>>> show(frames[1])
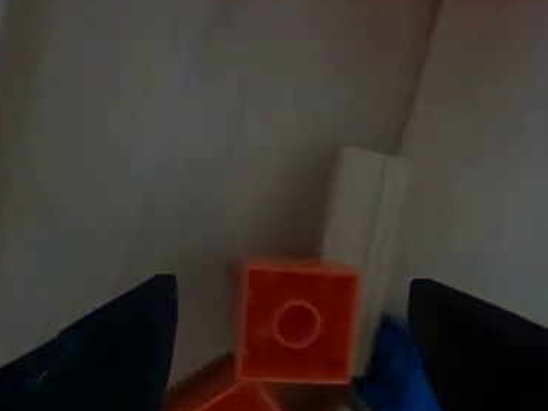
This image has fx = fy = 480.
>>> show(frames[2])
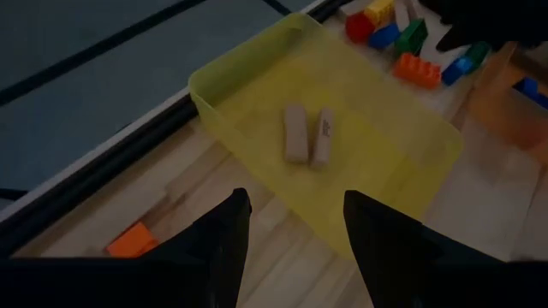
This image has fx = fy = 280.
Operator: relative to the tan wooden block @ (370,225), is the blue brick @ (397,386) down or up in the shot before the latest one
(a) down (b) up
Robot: a
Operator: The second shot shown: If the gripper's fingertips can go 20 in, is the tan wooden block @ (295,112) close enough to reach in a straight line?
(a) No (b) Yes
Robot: b
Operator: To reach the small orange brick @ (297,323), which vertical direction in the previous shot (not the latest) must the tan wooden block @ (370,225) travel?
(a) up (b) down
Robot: b
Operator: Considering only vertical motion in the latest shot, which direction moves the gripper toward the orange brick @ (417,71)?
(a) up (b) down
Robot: a
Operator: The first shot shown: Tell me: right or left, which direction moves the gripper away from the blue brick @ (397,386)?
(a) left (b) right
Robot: a
